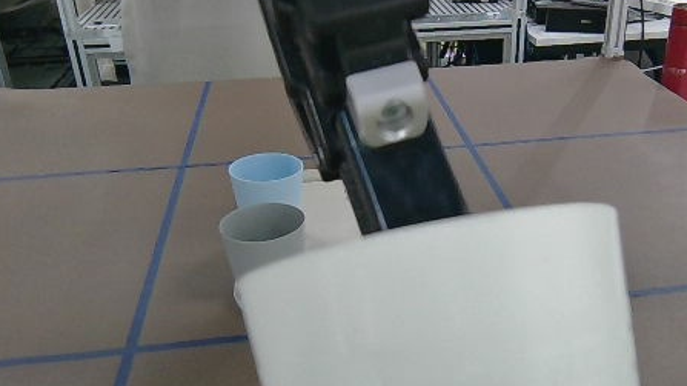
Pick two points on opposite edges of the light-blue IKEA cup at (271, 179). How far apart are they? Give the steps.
Real size ≈ 7.1 cm
Edge pixels: (231, 179), (302, 179)
Size in the image = 302 - 231 = 71 px
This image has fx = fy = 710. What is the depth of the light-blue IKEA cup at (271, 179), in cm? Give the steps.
Depth = focal length * real size / size in the image = 710 * 7.1 / 71 = 71.0 cm
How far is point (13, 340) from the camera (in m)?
0.63
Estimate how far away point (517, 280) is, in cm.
11.7
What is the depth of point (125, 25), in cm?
183.5
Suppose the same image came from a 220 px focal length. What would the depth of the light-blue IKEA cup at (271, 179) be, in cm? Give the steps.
Depth = focal length * real size / size in the image = 220 * 7.1 / 71 = 22.0 cm
